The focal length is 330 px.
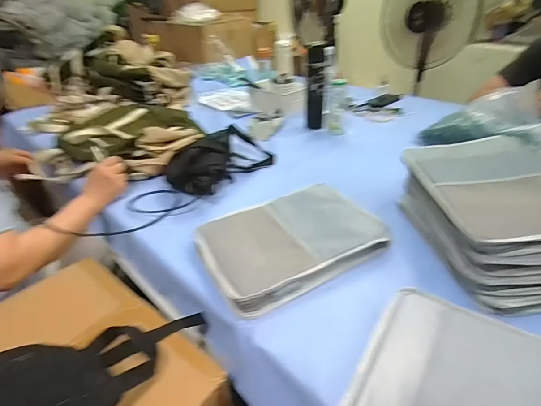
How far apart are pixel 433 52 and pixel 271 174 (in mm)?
1321

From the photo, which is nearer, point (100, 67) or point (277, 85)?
point (277, 85)

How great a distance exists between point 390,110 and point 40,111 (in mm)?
1405

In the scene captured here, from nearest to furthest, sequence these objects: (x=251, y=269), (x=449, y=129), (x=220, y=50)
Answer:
1. (x=251, y=269)
2. (x=449, y=129)
3. (x=220, y=50)

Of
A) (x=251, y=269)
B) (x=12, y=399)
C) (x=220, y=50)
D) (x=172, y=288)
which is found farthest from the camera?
(x=220, y=50)

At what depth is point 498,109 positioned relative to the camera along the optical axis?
935 mm

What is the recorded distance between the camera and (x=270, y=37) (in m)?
2.383

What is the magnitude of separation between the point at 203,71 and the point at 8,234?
1420mm

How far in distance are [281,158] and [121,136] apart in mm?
512

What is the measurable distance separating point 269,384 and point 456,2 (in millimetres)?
1763

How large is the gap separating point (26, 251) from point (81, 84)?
1007 millimetres

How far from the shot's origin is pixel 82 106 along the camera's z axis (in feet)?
4.232

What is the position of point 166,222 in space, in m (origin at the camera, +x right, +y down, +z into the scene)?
(-0.212, 0.040, 0.678)

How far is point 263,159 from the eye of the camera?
0.879 m

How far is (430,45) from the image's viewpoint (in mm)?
1607

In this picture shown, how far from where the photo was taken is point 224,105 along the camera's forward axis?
1.309m

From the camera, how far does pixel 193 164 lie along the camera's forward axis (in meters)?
0.762

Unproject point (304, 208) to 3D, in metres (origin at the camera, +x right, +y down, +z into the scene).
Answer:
(0.070, 0.010, 0.659)

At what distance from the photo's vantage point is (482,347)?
0.398 m

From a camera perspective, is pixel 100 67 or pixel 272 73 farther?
pixel 100 67

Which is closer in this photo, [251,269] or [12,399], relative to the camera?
[12,399]

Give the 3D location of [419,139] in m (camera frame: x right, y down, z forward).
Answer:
(0.438, -0.187, 0.930)

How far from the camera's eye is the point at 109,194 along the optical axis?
2.446ft
